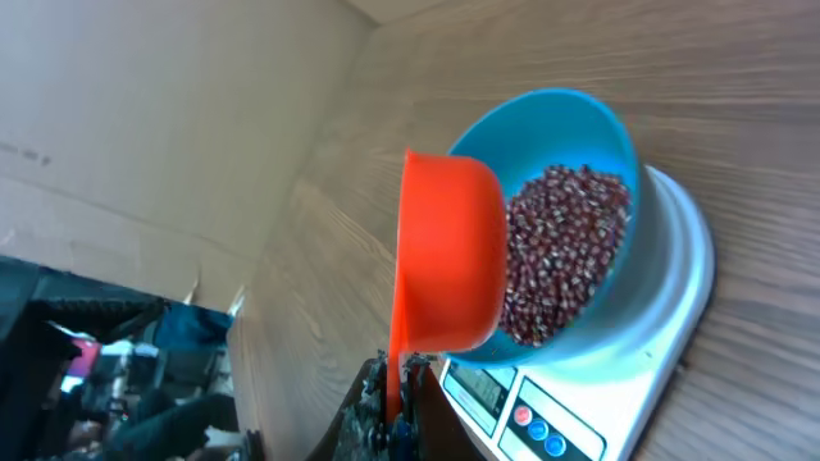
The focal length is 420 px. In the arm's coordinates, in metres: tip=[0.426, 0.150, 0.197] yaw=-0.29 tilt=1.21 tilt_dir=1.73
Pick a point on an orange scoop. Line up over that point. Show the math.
Orange scoop: pixel (451, 261)
Going straight down, the gripper lands at: (718, 448)
Error right in the picture ~ 0.013 m, after correcting for the viewing angle (in raw pixels, the point is left of the landing spot)
Error up in the picture ~ 0.028 m
Picture right, in the arm's axes = (cos(yaw), sin(yaw)) = (cos(-0.29), sin(-0.29)) = (0.958, -0.286)
Picture up, in the arm's axes = (-sin(yaw), cos(yaw)) = (0.286, 0.958)
Move = error right * picture right + error up * picture up = 0.013 * (0.958, -0.286) + 0.028 * (0.286, 0.958) = (0.020, 0.023) m
New position = tip + move = (0.426, 0.150) + (0.020, 0.023) = (0.446, 0.173) m
Distance to move = sqrt(0.020**2 + 0.023**2) = 0.030 m
Lined up to begin with (within 0.02 m)? 0.030 >= 0.02, so no
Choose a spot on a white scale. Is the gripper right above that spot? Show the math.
White scale: pixel (561, 410)
Going straight down, the gripper lands at: (718, 448)
Error right in the picture ~ -0.071 m
Error up in the picture ~ 0.025 m
Picture right, in the arm's axes = (cos(yaw), sin(yaw)) = (cos(-0.29), sin(-0.29)) = (0.958, -0.286)
Picture up, in the arm's axes = (-sin(yaw), cos(yaw)) = (0.286, 0.958)
Move = error right * picture right + error up * picture up = -0.071 * (0.958, -0.286) + 0.025 * (0.286, 0.958) = (-0.061, 0.044) m
New position = tip + move = (0.426, 0.150) + (-0.061, 0.044) = (0.365, 0.194) m
Distance to move = sqrt((-0.061)**2 + 0.044**2) = 0.075 m
Lined up (within 0.02 m)? 0.075 >= 0.02, so no
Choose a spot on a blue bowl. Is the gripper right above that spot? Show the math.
Blue bowl: pixel (554, 127)
Going straight down, the gripper lands at: (718, 448)
Error right in the picture ~ -0.006 m
Error up in the picture ~ 0.179 m
Picture right, in the arm's axes = (cos(yaw), sin(yaw)) = (cos(-0.29), sin(-0.29)) = (0.958, -0.286)
Picture up, in the arm's axes = (-sin(yaw), cos(yaw)) = (0.286, 0.958)
Move = error right * picture right + error up * picture up = -0.006 * (0.958, -0.286) + 0.179 * (0.286, 0.958) = (0.045, 0.173) m
New position = tip + move = (0.426, 0.150) + (0.045, 0.173) = (0.471, 0.323) m
Distance to move = sqrt(0.045**2 + 0.173**2) = 0.179 m
Lined up (within 0.02 m)? 0.179 >= 0.02, so no
